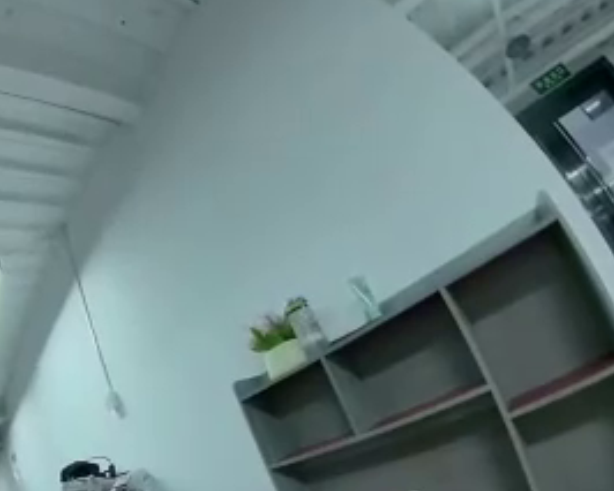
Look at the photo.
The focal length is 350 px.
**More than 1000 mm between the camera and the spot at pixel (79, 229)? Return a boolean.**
True

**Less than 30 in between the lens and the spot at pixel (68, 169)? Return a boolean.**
False

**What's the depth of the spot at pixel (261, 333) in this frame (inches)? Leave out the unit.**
35.4

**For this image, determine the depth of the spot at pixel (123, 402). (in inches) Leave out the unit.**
57.1

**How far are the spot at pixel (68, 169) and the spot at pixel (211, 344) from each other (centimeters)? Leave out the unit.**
143.6

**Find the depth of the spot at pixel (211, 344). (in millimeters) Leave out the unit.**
1155

